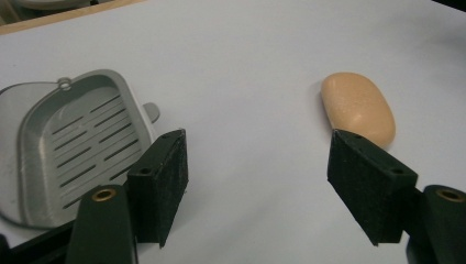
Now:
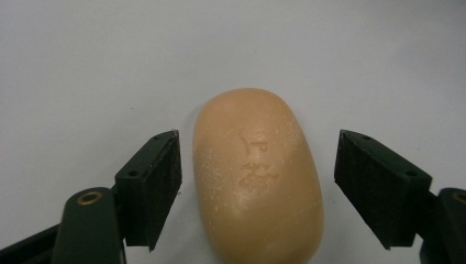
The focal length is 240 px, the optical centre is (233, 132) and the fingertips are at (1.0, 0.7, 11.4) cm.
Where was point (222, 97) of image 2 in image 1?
[333, 73]
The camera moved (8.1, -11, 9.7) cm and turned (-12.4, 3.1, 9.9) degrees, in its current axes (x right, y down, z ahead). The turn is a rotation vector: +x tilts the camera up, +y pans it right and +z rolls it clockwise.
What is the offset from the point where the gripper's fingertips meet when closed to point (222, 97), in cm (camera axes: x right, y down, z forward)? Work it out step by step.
Same point in image 1: (333, 73)
Lens distortion: small
Without the rotation = (333, 73) rotated by (12.4, -3.1, -9.9) degrees = (309, -1)
Disparity in y = -1 − 97 = -98 px
Pixels from centre = -1 − 132 = -133 px
Depth = (focal length × move down − pixels from centre × move ahead) ÷ disparity = (240 × (-11) − (-133) × 9.7) ÷ (-98) = (-2640 − (-1290.1)) ÷ (-98) = -1349.9 ÷ (-98) = 13.8 cm
Right of the camera = (x − centre x) × depth ÷ focal length = (222 − 233) × 13.8 ÷ 240 = -0.6 cm
Down from the camera = (y − centre y) × depth ÷ focal length = (97 − 132) × 13.8 ÷ 240 = -2.0 cm
Offset = (right, down, depth) − fingertips = (-0.6, -2.0, 13.8) − (1.0, 0.7, 11.4) = (-1.6, -2.7, 2.4) cm
Between the fingers? no
